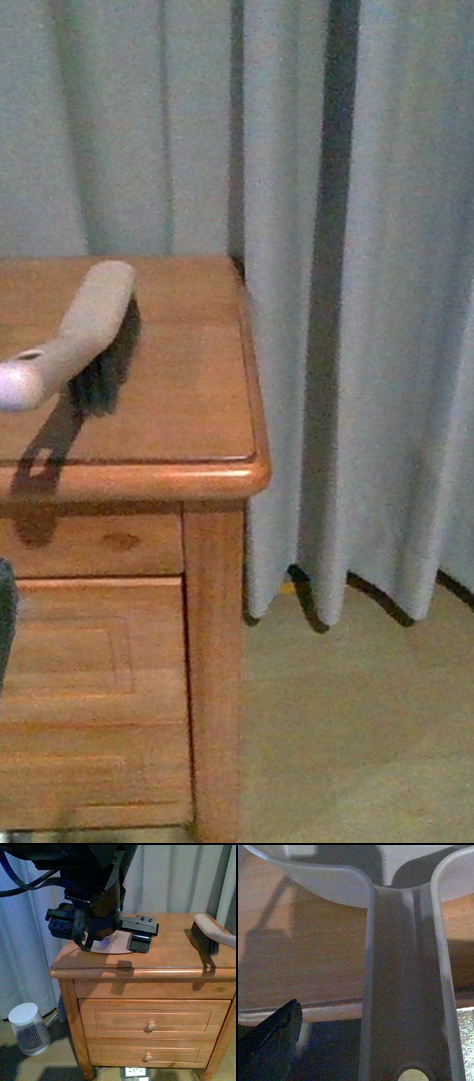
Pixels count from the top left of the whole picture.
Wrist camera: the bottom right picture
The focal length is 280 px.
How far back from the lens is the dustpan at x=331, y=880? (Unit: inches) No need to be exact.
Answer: 5 inches
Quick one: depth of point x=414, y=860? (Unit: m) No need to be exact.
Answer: 0.18 metres
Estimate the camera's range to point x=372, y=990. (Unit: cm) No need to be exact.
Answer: 9 centimetres
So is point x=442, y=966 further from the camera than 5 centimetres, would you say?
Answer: Yes
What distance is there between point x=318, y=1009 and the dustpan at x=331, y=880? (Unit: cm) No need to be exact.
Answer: 8 centimetres
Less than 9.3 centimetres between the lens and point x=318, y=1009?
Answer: No
